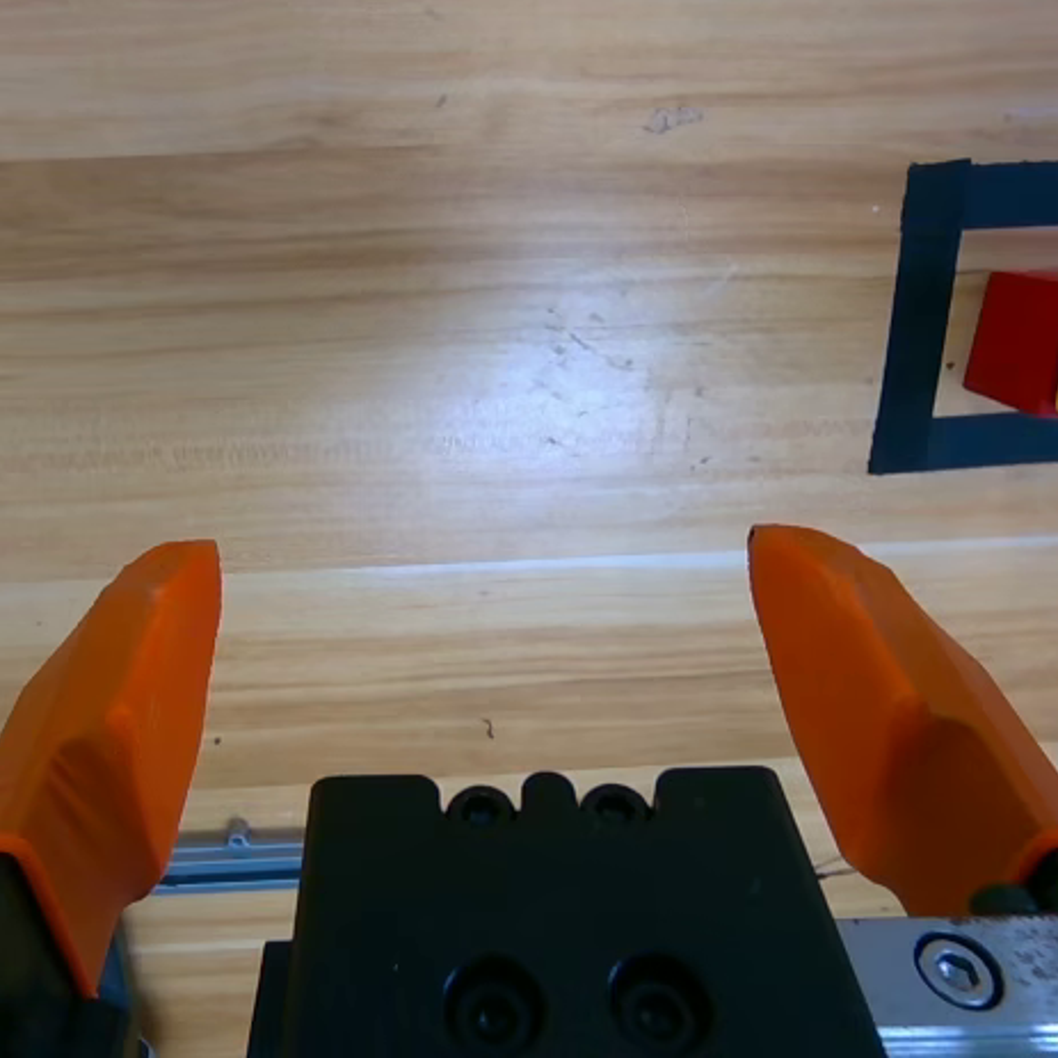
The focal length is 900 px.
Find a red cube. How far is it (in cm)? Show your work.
Location: (1020, 348)
Edge pixels: (1008, 404), (1036, 272)
Size in the image = √((1036 − 1008)² + (404 − 272)²) = 135 px
Real size ≈ 4.1 cm
Depth = focal length × real size / size in the image = 900 × 4.1 / 135 = 27.3 cm
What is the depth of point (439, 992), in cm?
6.3
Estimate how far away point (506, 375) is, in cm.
30.1
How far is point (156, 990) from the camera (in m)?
0.39
